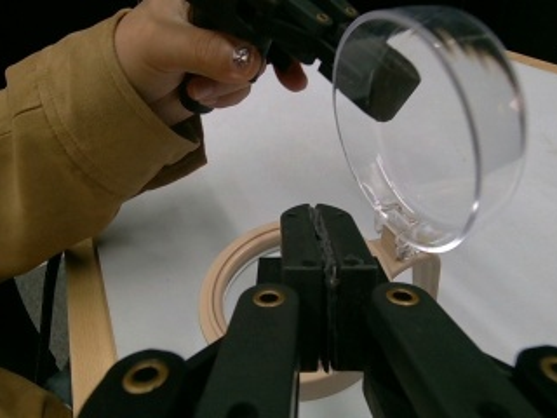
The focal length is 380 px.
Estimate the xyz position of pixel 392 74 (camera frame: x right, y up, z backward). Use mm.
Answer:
(46, 54, -152)

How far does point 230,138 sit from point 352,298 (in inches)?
14.32

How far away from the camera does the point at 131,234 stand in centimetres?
33.2

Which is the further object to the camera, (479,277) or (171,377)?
(479,277)

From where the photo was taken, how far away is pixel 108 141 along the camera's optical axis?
9.16 inches

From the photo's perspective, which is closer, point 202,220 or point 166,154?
point 166,154

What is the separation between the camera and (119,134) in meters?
0.232

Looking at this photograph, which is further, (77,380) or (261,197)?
(261,197)

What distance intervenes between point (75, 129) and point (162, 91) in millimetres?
57

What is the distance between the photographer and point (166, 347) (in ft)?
0.811

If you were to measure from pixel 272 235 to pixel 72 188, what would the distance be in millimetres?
150

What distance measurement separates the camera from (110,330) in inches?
10.48

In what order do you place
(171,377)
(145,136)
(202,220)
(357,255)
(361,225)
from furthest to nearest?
(202,220) → (361,225) → (145,136) → (357,255) → (171,377)

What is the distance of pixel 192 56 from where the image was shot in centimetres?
19.2

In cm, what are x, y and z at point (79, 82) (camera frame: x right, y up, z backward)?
(-11.6, 7.4, -22.0)

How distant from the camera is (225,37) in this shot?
0.183 m

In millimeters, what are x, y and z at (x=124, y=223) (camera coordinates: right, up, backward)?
(-139, -13, -343)

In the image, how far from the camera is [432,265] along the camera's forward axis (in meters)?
0.167

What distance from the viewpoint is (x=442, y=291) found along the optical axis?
0.244 m

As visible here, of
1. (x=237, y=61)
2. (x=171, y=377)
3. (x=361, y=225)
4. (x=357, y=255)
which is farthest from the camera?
(x=361, y=225)

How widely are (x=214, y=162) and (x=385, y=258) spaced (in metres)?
0.262

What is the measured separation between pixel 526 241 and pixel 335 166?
6.48 inches

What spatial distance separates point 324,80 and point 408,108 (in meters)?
0.349
